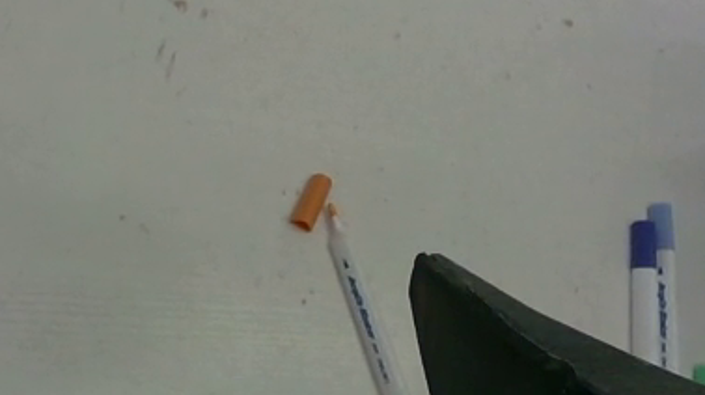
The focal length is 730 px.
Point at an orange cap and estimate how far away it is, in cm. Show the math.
Location: (306, 207)
Opposite edges: (299, 227), (325, 175)
Span in pixels = √((325 - 299)² + (227 - 175)²) = 58 px
Physical span ≈ 3.2 cm
Distance from the camera = focal length · physical span / span in pixels = 730 · 3.2 / 58 = 40.3 cm
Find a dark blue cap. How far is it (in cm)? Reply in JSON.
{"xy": [642, 235], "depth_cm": 42.6}
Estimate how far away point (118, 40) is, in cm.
40.5
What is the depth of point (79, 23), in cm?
40.3
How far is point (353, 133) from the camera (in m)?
0.42
